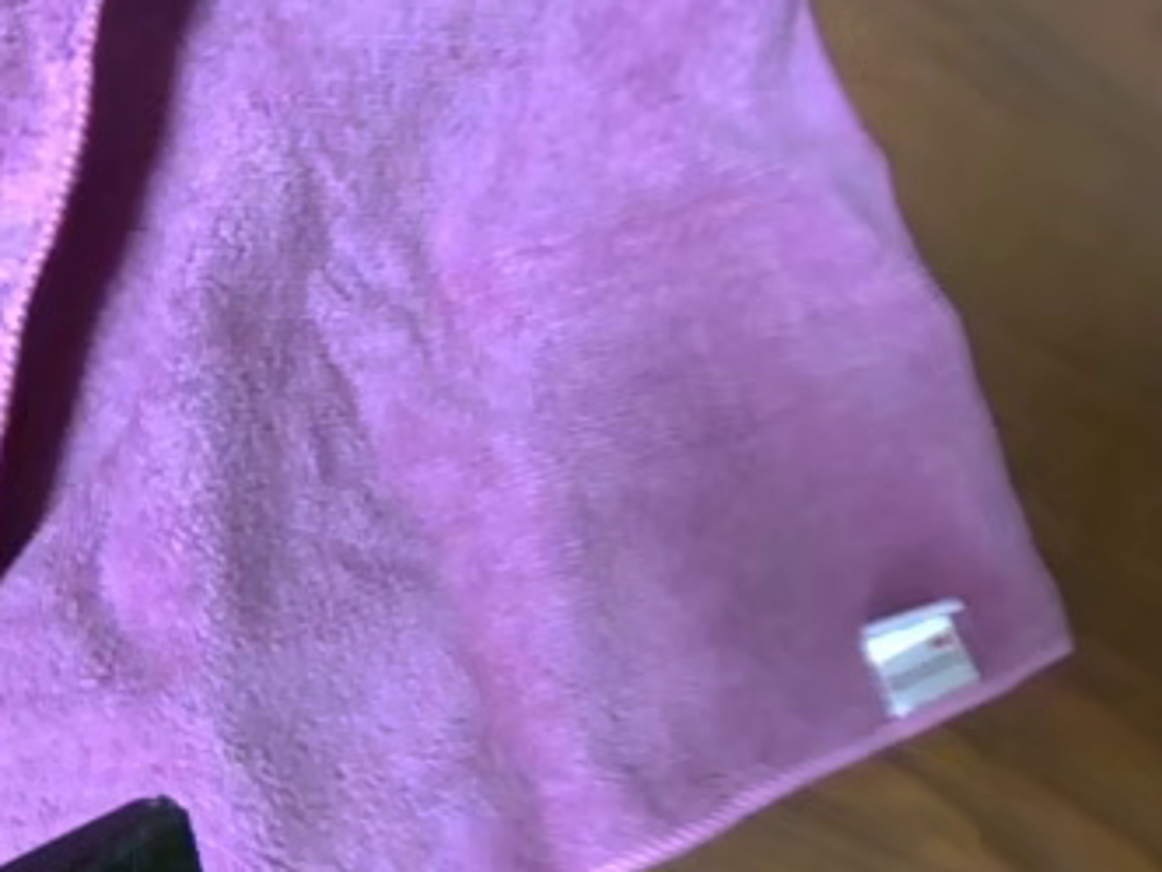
Checking: how far is the white tag at [915, 653] from my camera right now?
Answer: 0.266 metres.
How broad is the white tag at [915, 653]?
Answer: 0.022 metres, roughly.
How far is the white tag at [915, 653] to the purple cloth at [449, 499]?
Answer: It's about 0.112 metres.
